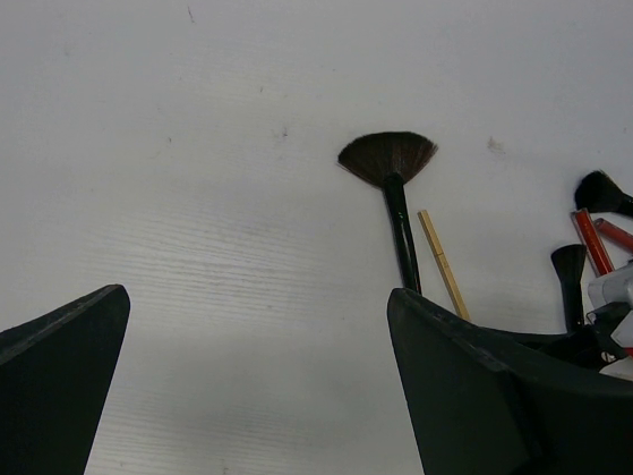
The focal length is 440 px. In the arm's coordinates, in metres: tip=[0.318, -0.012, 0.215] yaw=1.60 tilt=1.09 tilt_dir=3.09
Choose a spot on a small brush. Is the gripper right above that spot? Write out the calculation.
Small brush: pixel (569, 260)
Spot straight below the gripper: (228, 318)
Gap right in the image ~ 0.289 m
Gap up in the image ~ 0.052 m
Image right, in the arm's axes = (cos(yaw), sin(yaw)) = (cos(1.60), sin(1.60)) = (-0.029, 1.000)
Image up, in the arm's axes = (-sin(yaw), cos(yaw)) = (-1.000, -0.029)
Move = gap right * image right + gap up * image up = 0.289 * (-0.029, 1.000) + 0.052 * (-1.000, -0.029) = (-0.060, 0.287) m
Target = tip + move = (0.318, -0.012) + (-0.060, 0.287) = (0.258, 0.275) m
Length of the move = sqrt((-0.060)**2 + 0.287**2) = 0.293 m
Lined up (within 0.02 m)? 0.293 >= 0.02, so no
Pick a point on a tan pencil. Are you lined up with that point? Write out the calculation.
Tan pencil: pixel (443, 265)
Spot straight below the gripper: (228, 318)
Gap right in the image ~ 0.176 m
Gap up in the image ~ 0.045 m
Image right, in the arm's axes = (cos(yaw), sin(yaw)) = (cos(1.60), sin(1.60)) = (-0.029, 1.000)
Image up, in the arm's axes = (-sin(yaw), cos(yaw)) = (-1.000, -0.029)
Move = gap right * image right + gap up * image up = 0.176 * (-0.029, 1.000) + 0.045 * (-1.000, -0.029) = (-0.050, 0.175) m
Target = tip + move = (0.318, -0.012) + (-0.050, 0.175) = (0.268, 0.163) m
Length of the move = sqrt((-0.050)**2 + 0.175**2) = 0.182 m
Lined up (within 0.02 m)? 0.182 >= 0.02, so no
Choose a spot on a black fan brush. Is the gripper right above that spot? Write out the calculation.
Black fan brush: pixel (599, 195)
Spot straight below the gripper: (228, 318)
Gap right in the image ~ 0.324 m
Gap up in the image ~ 0.111 m
Image right, in the arm's axes = (cos(yaw), sin(yaw)) = (cos(1.60), sin(1.60)) = (-0.029, 1.000)
Image up, in the arm's axes = (-sin(yaw), cos(yaw)) = (-1.000, -0.029)
Move = gap right * image right + gap up * image up = 0.324 * (-0.029, 1.000) + 0.111 * (-1.000, -0.029) = (-0.120, 0.321) m
Target = tip + move = (0.318, -0.012) + (-0.120, 0.321) = (0.198, 0.309) m
Length of the move = sqrt((-0.120)**2 + 0.321**2) = 0.343 m
Lined up (within 0.02 m)? 0.343 >= 0.02, so no
